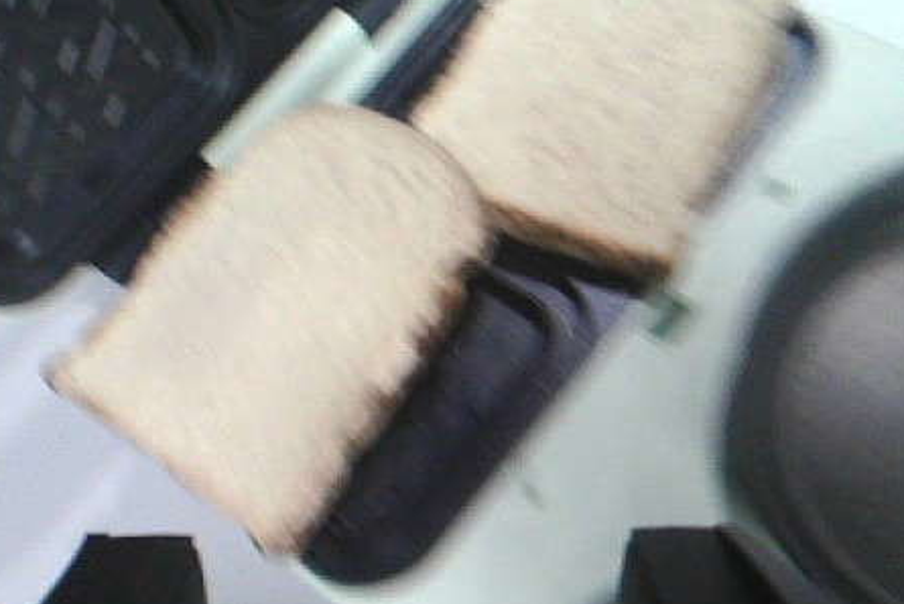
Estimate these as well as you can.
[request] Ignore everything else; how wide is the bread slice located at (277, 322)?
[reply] 0.134 m
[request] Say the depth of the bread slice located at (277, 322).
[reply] 0.319 m
